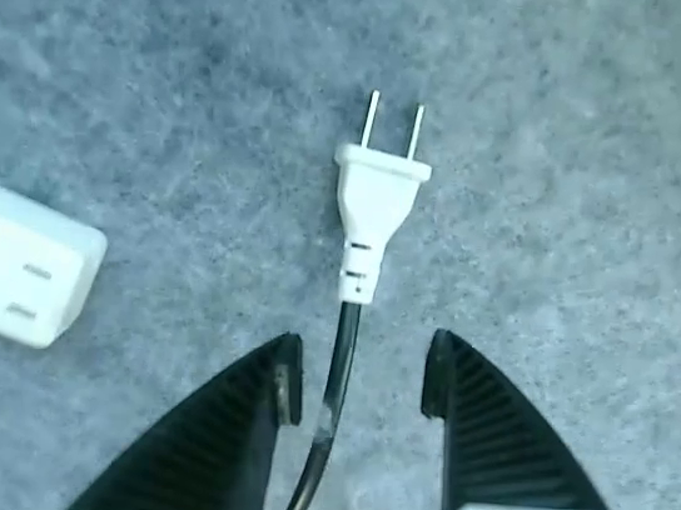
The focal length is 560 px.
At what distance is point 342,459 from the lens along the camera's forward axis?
0.180m

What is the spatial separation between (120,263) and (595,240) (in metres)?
0.133

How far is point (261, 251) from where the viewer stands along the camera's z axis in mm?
157

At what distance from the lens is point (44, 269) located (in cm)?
14.0

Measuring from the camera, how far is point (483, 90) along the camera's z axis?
145 millimetres

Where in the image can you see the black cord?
(329, 423)

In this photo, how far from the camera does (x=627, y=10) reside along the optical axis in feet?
0.457

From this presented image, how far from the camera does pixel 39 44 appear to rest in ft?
0.459

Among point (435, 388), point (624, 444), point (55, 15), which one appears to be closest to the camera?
point (435, 388)

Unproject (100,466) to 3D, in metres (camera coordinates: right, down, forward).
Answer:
(-0.075, 0.067, 0.180)

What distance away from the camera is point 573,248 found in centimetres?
15.9

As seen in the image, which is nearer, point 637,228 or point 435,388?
point 435,388

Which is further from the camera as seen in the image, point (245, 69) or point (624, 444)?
point (624, 444)

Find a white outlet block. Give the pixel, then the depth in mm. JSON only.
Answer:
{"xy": [6, 260], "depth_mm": 139}

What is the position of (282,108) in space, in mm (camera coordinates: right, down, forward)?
(-15, -38, 145)

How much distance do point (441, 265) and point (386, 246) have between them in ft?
0.055

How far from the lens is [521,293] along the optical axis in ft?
0.535

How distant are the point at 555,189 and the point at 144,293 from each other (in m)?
0.118

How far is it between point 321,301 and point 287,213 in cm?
2.8
